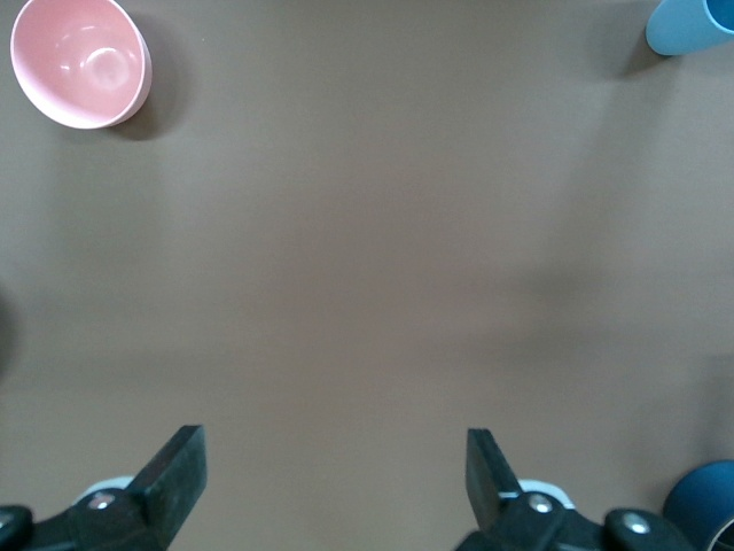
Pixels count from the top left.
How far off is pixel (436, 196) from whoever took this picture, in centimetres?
51.8 cm
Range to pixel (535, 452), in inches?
22.9 in
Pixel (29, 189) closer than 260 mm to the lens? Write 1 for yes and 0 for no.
0
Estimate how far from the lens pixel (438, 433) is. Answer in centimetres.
57.8 cm
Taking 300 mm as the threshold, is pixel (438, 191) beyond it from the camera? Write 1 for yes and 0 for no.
1
